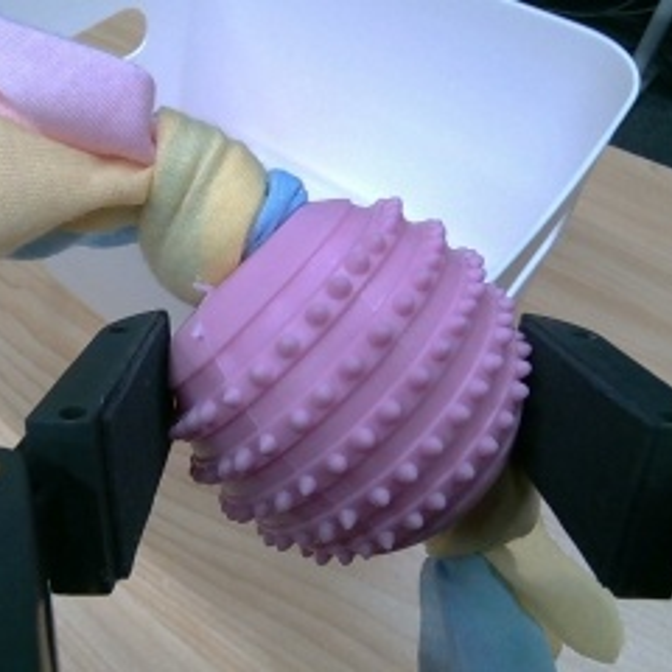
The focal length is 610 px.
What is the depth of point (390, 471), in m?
0.083
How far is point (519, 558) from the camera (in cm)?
9.7
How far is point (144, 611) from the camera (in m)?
0.260
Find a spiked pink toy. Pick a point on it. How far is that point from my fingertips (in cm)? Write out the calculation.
Where the fingertips would meet: pixel (340, 382), depth ≈ 11.2 cm
Spiked pink toy: pixel (348, 368), depth ≈ 7.9 cm
Ahead = object depth - fingertip depth = 7.9 - 11.2 = -3.3 cm
Right of the fingertips ≈ -0.2 cm
Down from the fingertips ≈ -0.4 cm
Distance = √(ahead² + right² + down²) = √((-3.3)² + (-0.2)² + (-0.4)²) = 3.3 cm
